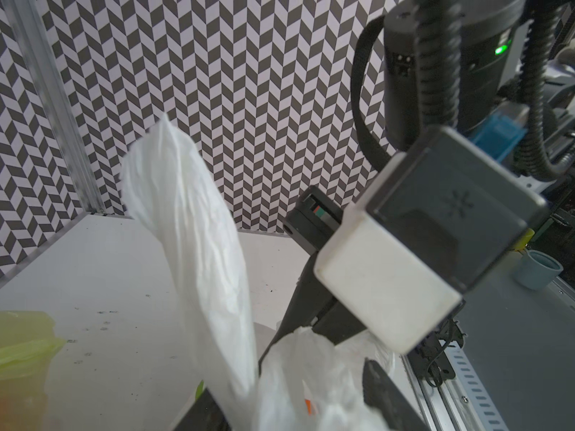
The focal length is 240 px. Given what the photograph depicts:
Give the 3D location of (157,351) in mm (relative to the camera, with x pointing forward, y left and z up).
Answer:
(361, 202, -198)

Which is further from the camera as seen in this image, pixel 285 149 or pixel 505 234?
pixel 285 149

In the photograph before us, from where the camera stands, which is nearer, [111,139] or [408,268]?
[408,268]

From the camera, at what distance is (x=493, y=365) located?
0.423 meters

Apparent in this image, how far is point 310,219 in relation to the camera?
0.138 meters

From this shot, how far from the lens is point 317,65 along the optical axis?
1.625ft

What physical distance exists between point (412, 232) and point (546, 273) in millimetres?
795

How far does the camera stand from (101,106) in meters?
0.523

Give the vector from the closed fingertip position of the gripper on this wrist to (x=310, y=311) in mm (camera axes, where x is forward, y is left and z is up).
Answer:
(35, -13, 8)

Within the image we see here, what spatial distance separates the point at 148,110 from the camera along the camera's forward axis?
1.736 ft

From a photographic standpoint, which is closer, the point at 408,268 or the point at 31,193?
the point at 408,268

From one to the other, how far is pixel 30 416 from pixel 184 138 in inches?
14.46

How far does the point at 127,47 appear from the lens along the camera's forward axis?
473 millimetres

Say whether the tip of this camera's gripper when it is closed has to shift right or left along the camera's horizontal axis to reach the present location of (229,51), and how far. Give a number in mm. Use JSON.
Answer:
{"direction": "left", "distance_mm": 111}

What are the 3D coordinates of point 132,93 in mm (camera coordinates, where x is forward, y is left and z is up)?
(513, 322, 234)

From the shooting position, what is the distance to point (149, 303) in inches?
16.76

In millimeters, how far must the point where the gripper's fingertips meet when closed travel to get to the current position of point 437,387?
422

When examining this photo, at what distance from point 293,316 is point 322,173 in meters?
0.513

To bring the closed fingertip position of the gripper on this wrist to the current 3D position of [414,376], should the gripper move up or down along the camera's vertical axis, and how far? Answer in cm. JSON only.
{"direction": "down", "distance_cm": 19.3}

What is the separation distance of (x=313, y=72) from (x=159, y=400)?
22.88 inches

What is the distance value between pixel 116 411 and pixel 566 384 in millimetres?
734

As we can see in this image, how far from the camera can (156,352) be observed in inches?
14.12

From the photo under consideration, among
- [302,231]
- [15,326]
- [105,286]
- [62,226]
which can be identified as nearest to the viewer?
[302,231]

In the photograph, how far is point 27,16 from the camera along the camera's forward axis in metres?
0.433

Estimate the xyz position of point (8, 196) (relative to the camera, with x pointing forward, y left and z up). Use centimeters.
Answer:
(42.7, 49.3, 3.1)

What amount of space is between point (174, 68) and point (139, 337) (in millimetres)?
469

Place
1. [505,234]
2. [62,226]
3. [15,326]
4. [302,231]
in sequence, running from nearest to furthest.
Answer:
[505,234] → [302,231] → [15,326] → [62,226]
